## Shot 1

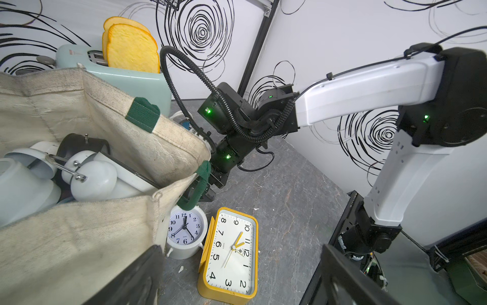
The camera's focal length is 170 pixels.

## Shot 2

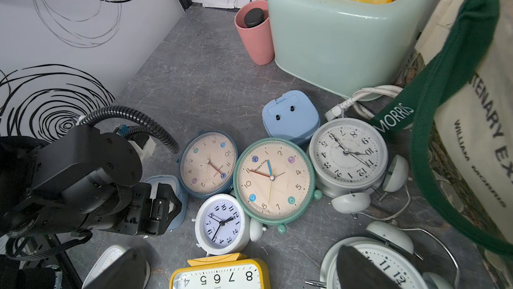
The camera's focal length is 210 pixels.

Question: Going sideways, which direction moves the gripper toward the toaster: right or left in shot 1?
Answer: left

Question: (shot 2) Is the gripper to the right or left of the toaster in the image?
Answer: left

